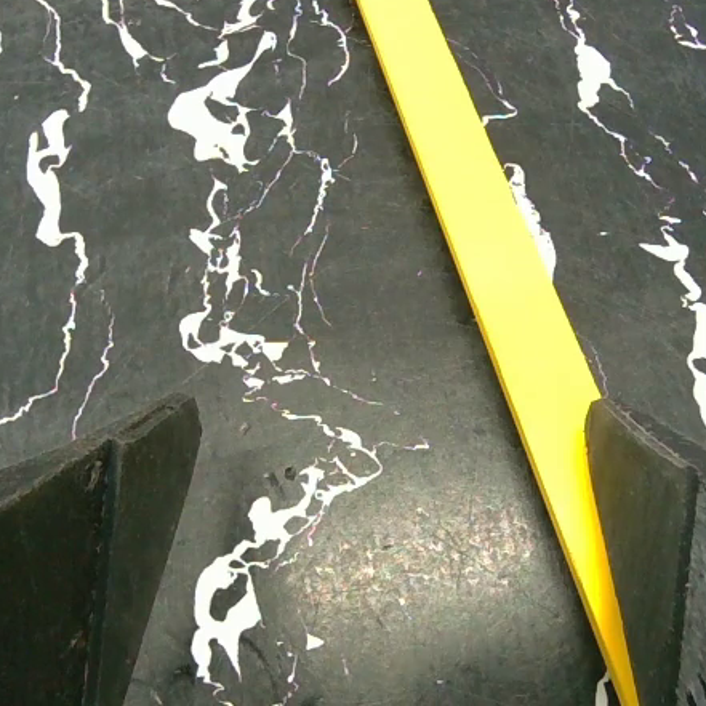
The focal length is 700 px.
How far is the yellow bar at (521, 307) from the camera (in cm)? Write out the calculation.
Actual span: about 2.2 cm
Edges: (478, 324), (557, 294)
Span in pixels = sqrt((557 - 478)^2 + (324 - 294)^2) = 85 px
Distance = focal length * actual span / span in pixels = 700 * 2.2 / 85 = 18.1 cm
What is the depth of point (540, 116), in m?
0.222
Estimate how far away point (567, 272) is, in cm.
19.8
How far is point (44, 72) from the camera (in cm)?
23.5
